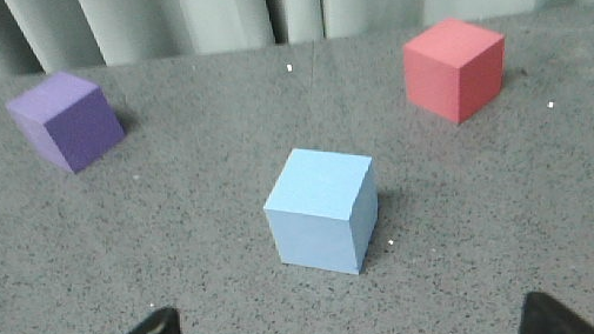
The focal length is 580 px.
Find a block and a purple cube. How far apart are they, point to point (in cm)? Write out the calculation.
Block: at (455, 60), depth ≈ 47.5 cm
Purple cube: at (65, 117), depth ≈ 49.9 cm
Offset across the image ≈ 33.3 cm
Depth offset = 49.9 - 47.5 = 2.4 cm
Total distance = √(offset across the image² + depth offset²) = √(33.3² + 2.4²) = 33.4 cm
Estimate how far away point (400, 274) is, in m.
0.404
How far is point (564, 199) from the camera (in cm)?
43.2
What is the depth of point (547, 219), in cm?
42.0
